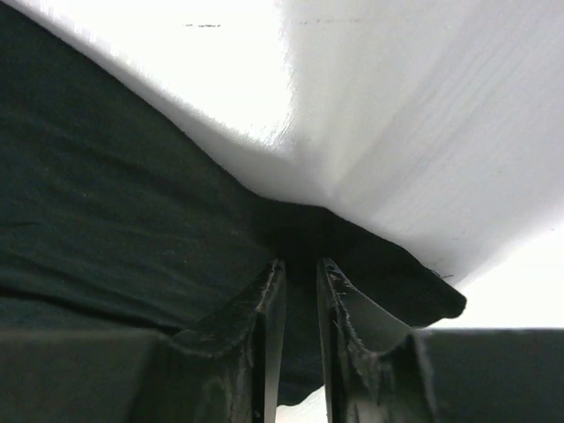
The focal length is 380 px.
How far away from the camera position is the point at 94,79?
0.12m

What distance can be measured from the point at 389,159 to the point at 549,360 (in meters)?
0.09

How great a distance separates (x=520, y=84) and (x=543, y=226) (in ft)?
0.18

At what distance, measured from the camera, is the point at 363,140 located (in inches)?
4.54

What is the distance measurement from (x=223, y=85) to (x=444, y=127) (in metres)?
0.07

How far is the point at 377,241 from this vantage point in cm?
14.2

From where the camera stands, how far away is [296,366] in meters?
0.20

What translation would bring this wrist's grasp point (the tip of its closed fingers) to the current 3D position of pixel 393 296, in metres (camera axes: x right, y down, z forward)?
(0.039, 0.016, 0.008)

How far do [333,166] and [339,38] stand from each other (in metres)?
0.04

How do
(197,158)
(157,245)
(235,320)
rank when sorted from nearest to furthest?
(235,320), (197,158), (157,245)

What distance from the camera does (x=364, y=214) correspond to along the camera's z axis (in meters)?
0.14

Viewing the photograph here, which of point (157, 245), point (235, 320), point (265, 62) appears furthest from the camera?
point (157, 245)

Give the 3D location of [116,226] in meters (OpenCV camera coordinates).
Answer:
(-0.064, 0.006, 0.152)

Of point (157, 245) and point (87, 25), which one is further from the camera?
point (157, 245)

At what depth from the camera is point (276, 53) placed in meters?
0.10

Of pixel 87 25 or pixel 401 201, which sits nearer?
pixel 87 25

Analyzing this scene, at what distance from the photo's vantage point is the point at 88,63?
11.3cm

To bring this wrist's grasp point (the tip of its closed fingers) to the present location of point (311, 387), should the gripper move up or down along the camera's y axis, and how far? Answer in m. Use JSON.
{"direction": "down", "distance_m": 0.082}

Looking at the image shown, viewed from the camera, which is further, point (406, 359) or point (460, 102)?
point (460, 102)

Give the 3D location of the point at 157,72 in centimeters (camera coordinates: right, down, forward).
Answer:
(-3.6, -4.0, 11.3)

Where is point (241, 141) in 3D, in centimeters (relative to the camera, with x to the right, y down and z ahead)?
(-1.3, -2.3, 12.5)

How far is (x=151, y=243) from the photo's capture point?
0.512ft

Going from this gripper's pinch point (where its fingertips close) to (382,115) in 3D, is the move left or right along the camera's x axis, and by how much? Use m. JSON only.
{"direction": "right", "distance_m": 0.021}

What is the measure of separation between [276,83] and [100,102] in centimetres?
5.6

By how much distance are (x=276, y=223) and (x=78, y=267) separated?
92 millimetres

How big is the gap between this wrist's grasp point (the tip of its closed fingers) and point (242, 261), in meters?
0.03

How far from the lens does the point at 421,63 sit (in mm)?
96
